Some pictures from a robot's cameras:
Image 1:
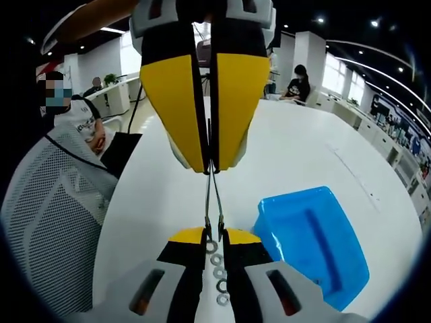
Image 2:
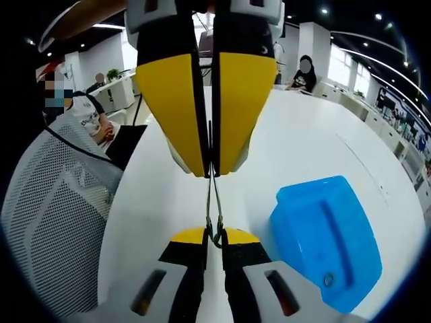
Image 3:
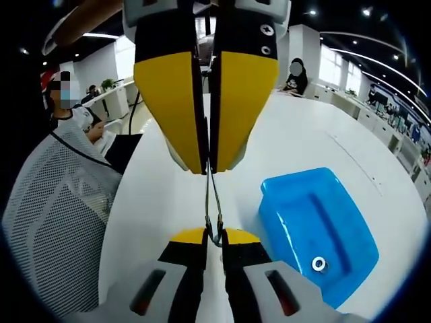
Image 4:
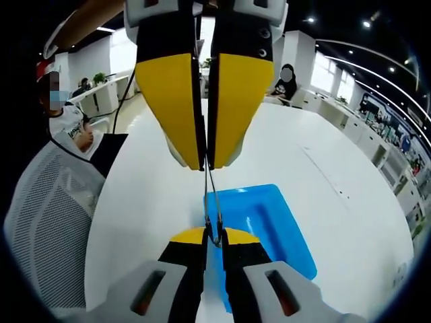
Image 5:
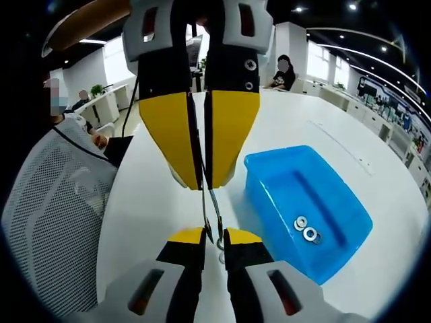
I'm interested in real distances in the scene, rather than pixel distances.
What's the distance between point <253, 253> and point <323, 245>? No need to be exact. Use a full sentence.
As the crow flies, point <253, 253> to point <323, 245> is 13cm.
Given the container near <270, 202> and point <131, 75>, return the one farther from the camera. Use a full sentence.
Between the container near <270, 202> and point <131, 75>, the more distant from the lens is point <131, 75>.
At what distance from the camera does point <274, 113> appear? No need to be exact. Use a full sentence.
Measured from the camera, point <274, 113> is 44cm away.
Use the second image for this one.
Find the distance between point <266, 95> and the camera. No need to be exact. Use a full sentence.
The picture puts point <266, 95> at a depth of 4cm.
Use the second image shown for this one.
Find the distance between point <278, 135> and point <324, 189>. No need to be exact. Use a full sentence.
Point <324, 189> lies at a distance from point <278, 135> of about 19cm.
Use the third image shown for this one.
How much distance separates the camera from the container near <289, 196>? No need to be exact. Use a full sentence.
Seen from the camera, the container near <289, 196> lies at a depth of 18cm.
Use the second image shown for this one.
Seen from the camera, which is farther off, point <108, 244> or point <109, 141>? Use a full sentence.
Out of point <108, 244> and point <109, 141>, the one further from the camera is point <109, 141>.
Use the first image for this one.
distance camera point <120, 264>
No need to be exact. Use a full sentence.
The picture puts point <120, 264> at a depth of 12cm.
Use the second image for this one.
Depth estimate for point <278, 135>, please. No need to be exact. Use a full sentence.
Point <278, 135> sits 31cm from the camera.
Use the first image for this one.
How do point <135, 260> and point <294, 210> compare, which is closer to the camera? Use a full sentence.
Weighing point <135, 260> against point <294, 210> for camera distance, the nearer is point <135, 260>.
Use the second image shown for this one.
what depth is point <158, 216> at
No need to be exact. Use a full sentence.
The distance from the camera to point <158, 216> comes out to 17cm.
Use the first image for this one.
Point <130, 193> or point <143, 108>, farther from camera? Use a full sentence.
Of the pair point <130, 193> and point <143, 108>, the one farther out is point <143, 108>.
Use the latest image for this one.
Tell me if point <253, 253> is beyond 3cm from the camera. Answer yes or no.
yes
